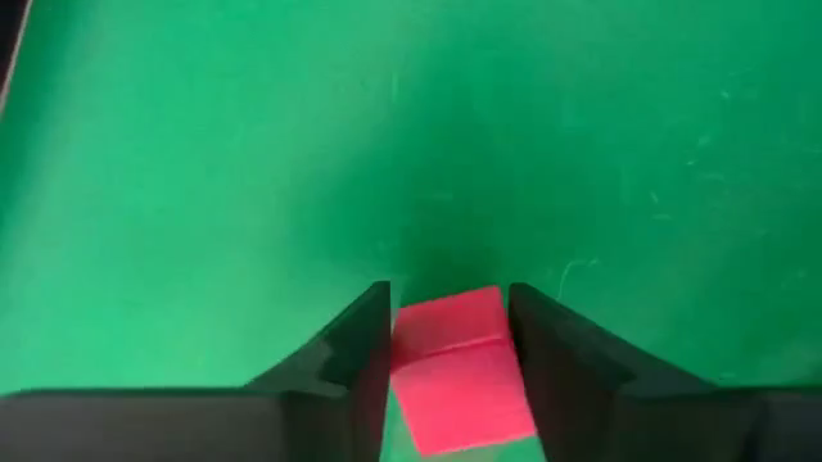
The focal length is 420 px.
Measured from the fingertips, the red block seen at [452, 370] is 0.02 metres away.
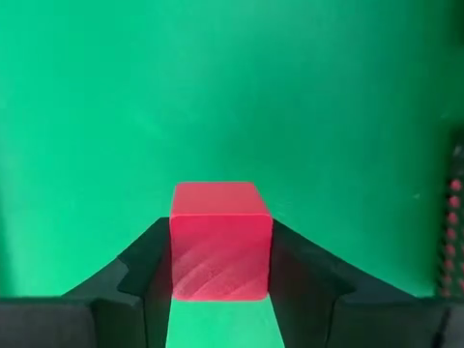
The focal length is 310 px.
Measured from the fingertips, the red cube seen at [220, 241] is 0.02 metres away.
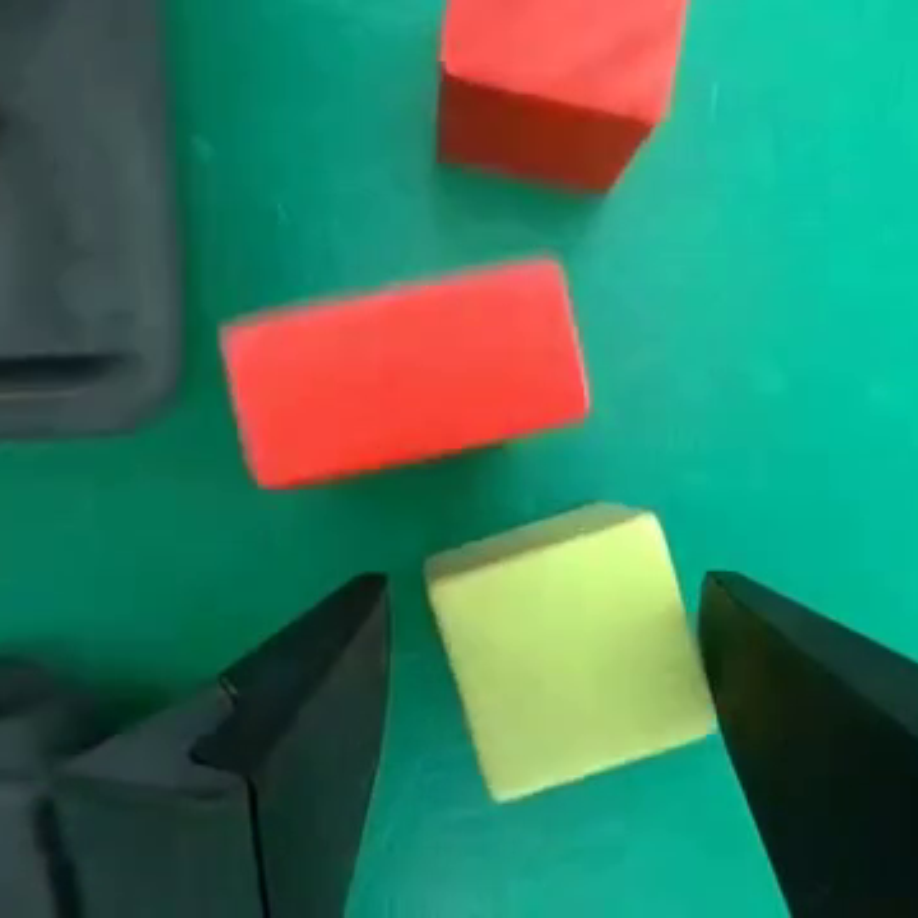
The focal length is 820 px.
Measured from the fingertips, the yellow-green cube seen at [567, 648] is 0.01 metres away.
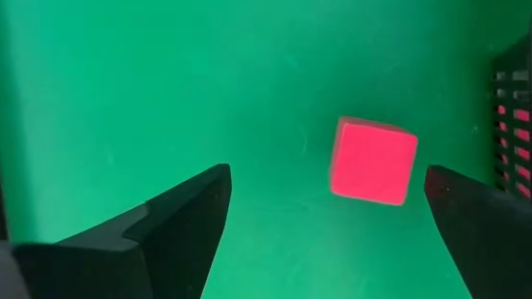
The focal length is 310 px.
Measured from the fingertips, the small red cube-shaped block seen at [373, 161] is 0.02 metres away.
